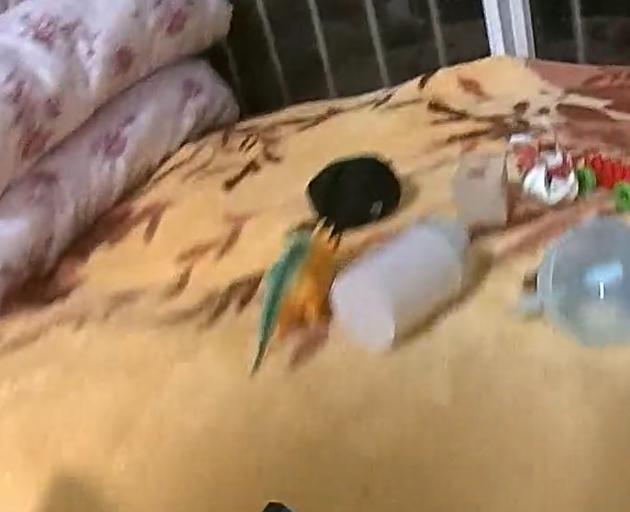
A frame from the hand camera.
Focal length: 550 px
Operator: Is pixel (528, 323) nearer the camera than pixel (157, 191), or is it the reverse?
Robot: pixel (528, 323)
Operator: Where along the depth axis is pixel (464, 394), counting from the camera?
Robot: 9.0 inches
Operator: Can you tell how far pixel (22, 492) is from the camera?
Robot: 10.9 inches
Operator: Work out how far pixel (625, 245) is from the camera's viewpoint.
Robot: 9.0 inches
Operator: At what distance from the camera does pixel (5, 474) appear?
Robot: 11.5 inches
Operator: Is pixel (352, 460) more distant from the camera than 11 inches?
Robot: no
